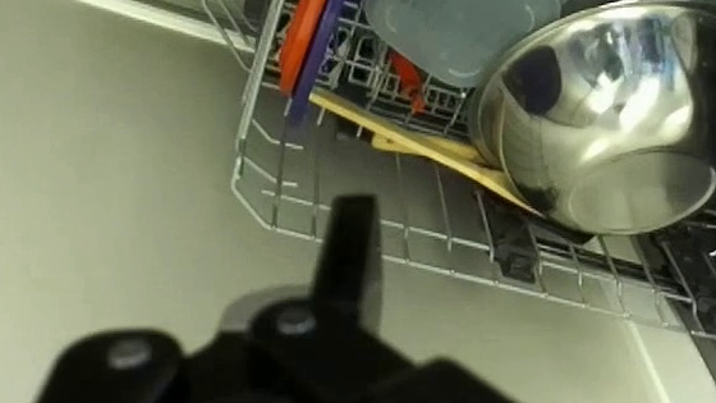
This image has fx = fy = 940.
The distance from the camera to the spot at pixel (104, 44) is 1.222 m.
Comparing the spot at pixel (425, 54) and the spot at pixel (661, 383), the more distant object is the spot at pixel (661, 383).
From the look of it, the spot at pixel (662, 186) is 0.833 m from the camera.
The distance separating the spot at pixel (623, 179) and the spot at pixel (662, 186) is roughly 0.038 m.
